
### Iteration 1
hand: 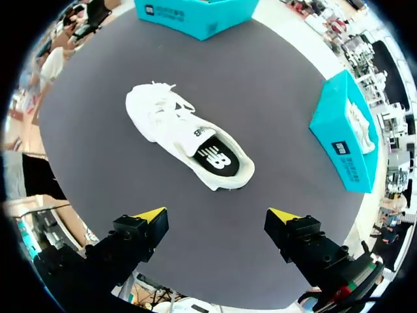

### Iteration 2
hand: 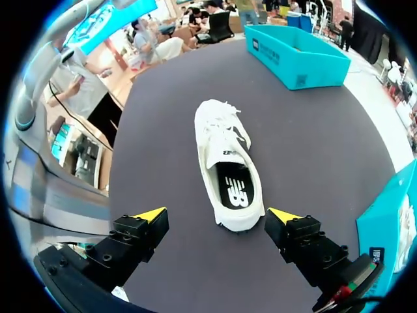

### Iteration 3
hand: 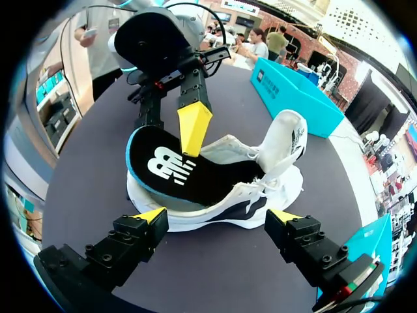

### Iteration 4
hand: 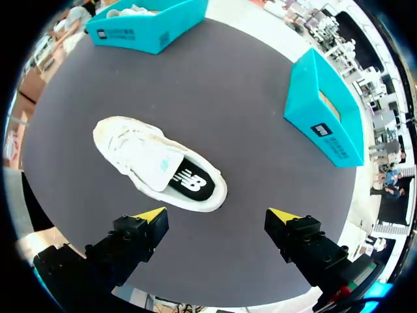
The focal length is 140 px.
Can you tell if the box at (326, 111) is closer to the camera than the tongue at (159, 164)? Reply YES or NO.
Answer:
NO
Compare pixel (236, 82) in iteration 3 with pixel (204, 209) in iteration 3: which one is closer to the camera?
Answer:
Closer: pixel (204, 209) in iteration 3
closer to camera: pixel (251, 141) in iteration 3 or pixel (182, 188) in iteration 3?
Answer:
Pixel (182, 188) in iteration 3, it seems.
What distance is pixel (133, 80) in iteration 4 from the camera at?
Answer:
26.1 centimeters, roughly.
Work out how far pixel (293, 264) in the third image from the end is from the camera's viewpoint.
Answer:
17.9 centimeters.
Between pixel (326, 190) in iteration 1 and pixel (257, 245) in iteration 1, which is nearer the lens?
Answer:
Pixel (257, 245) in iteration 1 is closer.
